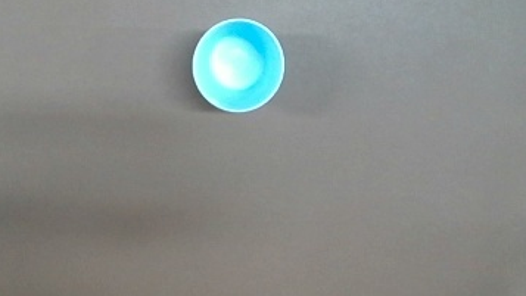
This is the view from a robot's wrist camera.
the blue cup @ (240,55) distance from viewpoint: 0.539 m.
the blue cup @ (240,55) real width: 0.081 m.
